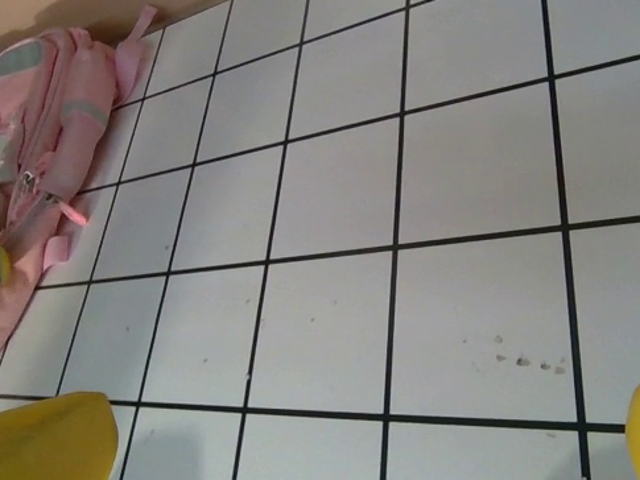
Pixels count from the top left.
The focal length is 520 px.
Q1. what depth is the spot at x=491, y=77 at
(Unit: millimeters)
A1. Around 329 millimeters.

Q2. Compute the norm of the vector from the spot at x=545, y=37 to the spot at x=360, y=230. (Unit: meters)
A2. Around 0.171 meters.

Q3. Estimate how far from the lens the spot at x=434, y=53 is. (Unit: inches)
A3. Around 14.3 inches.

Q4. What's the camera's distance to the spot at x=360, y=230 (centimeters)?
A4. Around 34.1 centimeters.

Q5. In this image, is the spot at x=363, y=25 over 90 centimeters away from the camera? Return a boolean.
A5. False

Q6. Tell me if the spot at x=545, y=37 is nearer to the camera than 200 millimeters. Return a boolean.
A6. False

